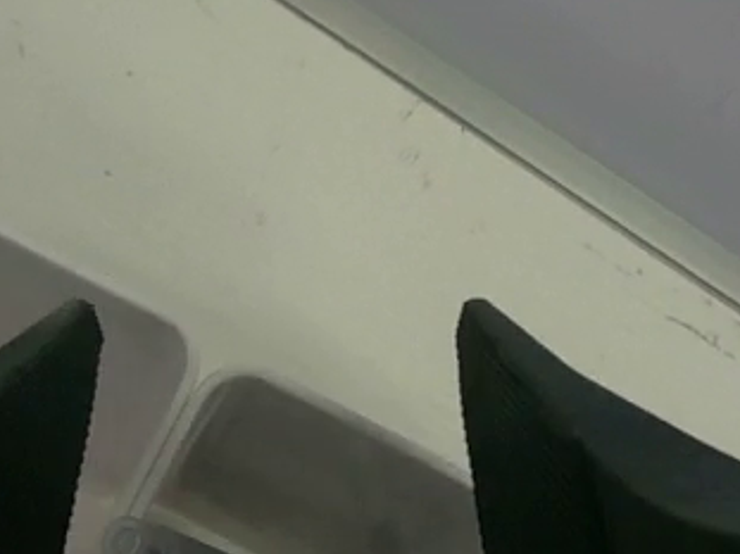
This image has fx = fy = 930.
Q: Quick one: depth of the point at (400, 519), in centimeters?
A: about 18.2 centimeters
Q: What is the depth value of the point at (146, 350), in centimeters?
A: about 16.0 centimeters
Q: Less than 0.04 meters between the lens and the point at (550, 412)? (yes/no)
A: no
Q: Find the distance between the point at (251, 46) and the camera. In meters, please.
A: about 0.353 meters
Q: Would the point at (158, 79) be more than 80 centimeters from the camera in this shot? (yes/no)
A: no
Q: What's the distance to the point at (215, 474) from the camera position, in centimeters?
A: about 18.4 centimeters
